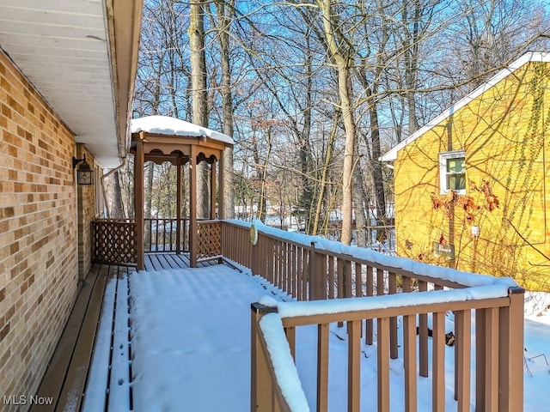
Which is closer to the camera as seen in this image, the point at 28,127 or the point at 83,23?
the point at 83,23

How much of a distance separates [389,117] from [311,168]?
5265 mm

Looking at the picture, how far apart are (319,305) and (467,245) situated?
885cm

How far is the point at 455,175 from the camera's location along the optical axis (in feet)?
32.2

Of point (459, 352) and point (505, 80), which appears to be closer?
point (459, 352)

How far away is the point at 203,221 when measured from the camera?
8.59 m

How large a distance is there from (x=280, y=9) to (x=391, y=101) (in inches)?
356

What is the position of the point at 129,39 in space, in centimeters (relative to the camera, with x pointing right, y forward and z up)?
(-73, 191, 84)

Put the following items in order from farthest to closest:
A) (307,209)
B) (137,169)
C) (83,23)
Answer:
(307,209)
(137,169)
(83,23)

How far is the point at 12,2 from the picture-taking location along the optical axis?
162 cm

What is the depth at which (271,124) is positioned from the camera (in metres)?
13.9

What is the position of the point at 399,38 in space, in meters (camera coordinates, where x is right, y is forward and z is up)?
(4.11, 12.52, 5.56)

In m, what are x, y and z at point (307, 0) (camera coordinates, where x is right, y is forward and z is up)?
(0.83, 9.73, 5.29)

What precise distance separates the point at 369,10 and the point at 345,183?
4.33m

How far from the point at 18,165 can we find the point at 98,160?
23.3 feet

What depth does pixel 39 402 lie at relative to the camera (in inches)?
103

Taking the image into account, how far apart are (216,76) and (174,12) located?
3.54m

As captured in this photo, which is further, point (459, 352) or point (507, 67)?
point (507, 67)

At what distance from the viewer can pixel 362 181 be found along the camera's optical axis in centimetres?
1642

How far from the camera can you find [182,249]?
10.5 metres

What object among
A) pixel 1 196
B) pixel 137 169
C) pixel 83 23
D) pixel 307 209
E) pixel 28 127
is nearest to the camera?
pixel 83 23

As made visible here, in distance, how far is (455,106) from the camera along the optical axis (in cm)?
957

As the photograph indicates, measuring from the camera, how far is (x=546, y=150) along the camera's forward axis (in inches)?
302
